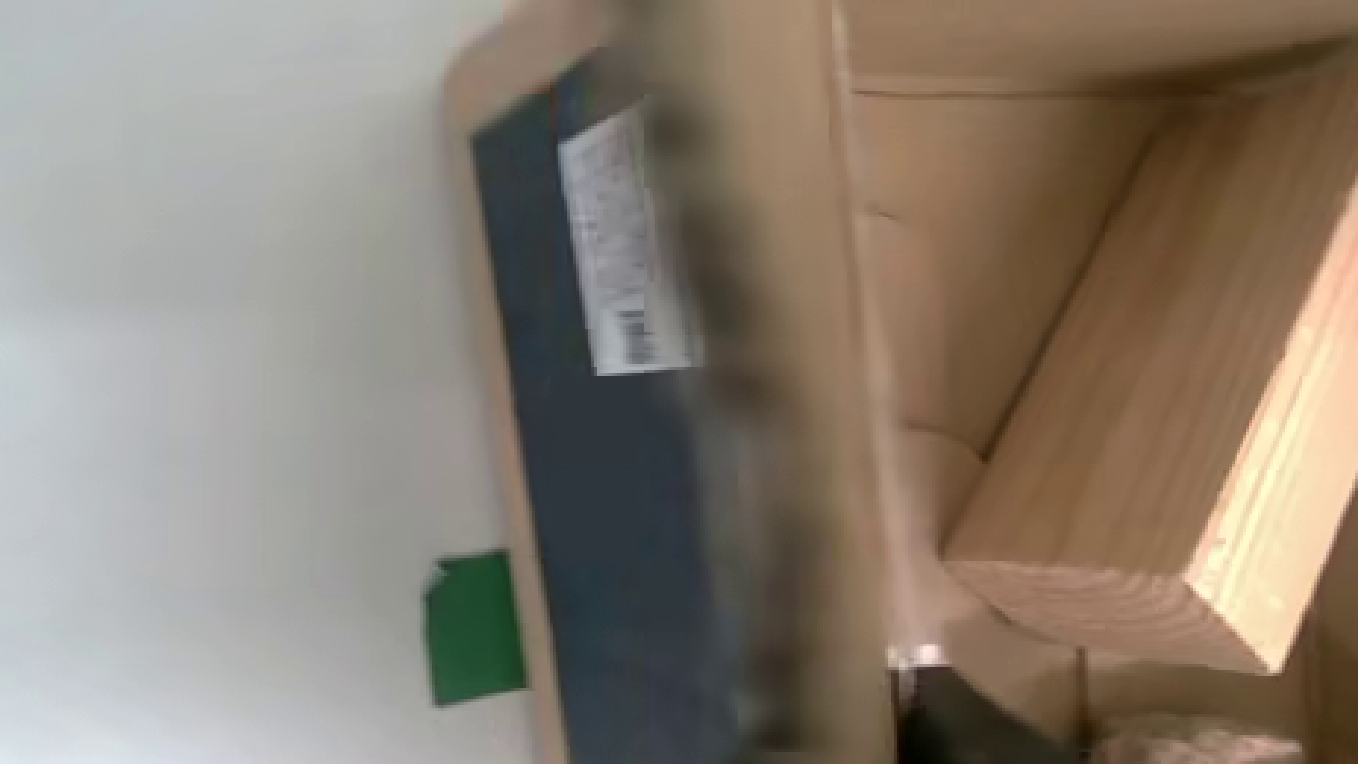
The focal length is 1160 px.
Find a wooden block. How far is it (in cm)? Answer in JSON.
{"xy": [1165, 489], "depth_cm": 20.3}
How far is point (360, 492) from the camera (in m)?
0.186
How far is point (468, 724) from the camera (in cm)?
19.9
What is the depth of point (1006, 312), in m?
0.249
